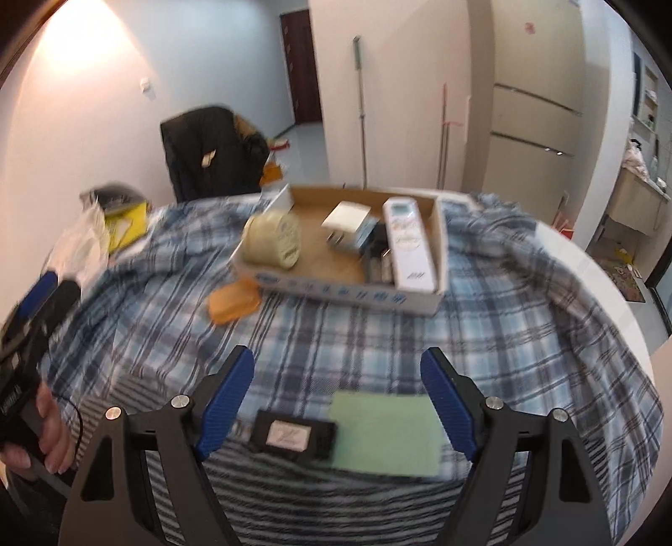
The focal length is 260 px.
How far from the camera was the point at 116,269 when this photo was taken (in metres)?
0.287

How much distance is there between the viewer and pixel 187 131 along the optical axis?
1107 millimetres

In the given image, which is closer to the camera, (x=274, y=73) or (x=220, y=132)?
(x=220, y=132)

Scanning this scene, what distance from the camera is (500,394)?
7.39 inches

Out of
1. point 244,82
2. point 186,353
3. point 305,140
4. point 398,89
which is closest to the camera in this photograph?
point 186,353

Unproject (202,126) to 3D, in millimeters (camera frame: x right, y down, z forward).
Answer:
(-751, -873, 1133)

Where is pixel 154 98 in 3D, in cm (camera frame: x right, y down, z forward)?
(-138.1, -139.4, 122.3)

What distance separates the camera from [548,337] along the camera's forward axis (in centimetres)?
21.4

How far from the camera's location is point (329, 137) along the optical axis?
154.5 centimetres

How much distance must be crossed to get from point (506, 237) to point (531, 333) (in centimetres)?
12.6

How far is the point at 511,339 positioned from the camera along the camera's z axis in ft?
0.735

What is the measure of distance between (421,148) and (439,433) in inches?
65.66

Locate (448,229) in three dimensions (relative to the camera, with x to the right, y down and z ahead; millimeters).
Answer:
(162, -74, 340)

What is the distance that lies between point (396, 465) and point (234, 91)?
3.260 metres

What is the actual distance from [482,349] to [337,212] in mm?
239

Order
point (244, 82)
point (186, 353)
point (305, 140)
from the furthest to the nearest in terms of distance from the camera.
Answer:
point (305, 140) > point (244, 82) > point (186, 353)

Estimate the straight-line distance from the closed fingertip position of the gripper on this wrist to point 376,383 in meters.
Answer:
0.109

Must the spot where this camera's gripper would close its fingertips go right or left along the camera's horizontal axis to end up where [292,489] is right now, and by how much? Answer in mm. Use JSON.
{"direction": "left", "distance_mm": 31}

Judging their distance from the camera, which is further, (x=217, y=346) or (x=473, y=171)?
(x=473, y=171)

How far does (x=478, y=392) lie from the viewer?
0.242 feet

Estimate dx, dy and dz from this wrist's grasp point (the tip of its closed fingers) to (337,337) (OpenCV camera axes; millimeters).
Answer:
(1, 20, 123)

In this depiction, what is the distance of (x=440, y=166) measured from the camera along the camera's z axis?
1305mm

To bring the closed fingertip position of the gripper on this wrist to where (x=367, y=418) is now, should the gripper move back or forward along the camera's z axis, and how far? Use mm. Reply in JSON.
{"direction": "forward", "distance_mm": 59}

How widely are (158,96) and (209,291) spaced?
2109mm

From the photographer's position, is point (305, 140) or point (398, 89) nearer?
point (398, 89)

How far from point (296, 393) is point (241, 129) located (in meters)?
1.495

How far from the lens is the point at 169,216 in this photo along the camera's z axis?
418 millimetres
